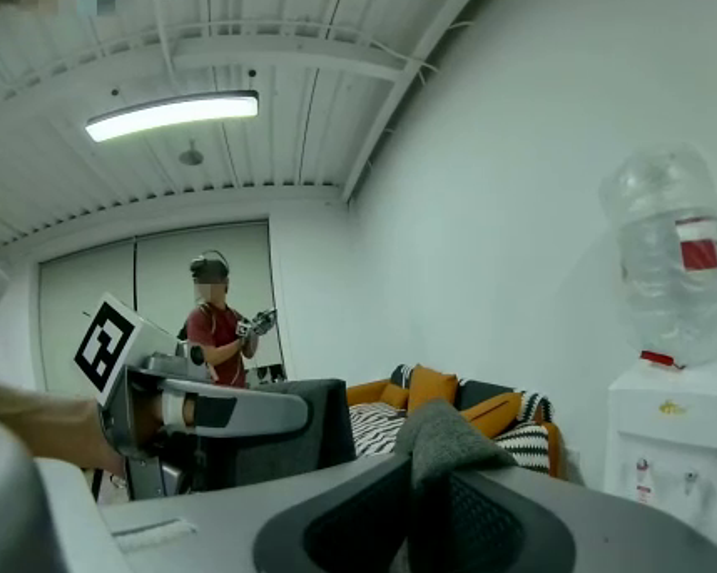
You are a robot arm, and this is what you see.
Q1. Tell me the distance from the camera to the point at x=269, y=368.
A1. The depth is 9.8 feet.

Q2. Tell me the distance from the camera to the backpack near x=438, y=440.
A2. The depth is 0.3 feet.

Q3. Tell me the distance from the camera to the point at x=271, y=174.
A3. The depth is 9.6 feet.

